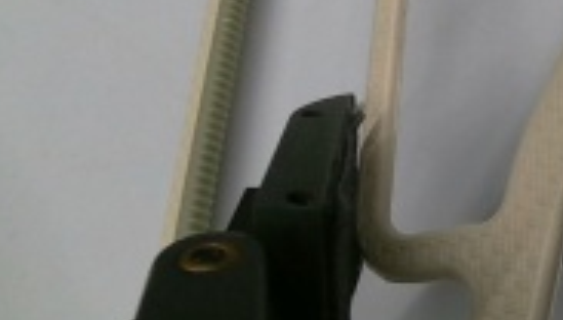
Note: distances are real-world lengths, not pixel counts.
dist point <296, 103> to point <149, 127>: 0.041 meters
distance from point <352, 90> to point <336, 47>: 0.013 meters
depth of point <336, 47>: 0.147 meters
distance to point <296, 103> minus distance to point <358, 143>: 0.042 meters
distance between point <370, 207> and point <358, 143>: 0.011 meters
